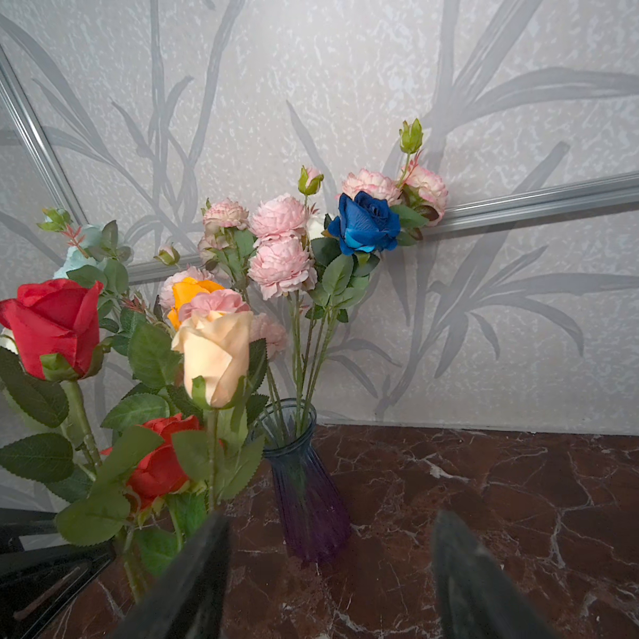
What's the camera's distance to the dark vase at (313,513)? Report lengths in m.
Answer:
0.512 meters.
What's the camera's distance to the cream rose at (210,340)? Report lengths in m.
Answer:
0.254 meters.
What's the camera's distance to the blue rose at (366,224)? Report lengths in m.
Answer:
0.355 meters.
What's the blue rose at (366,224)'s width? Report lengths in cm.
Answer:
7.2 centimeters.
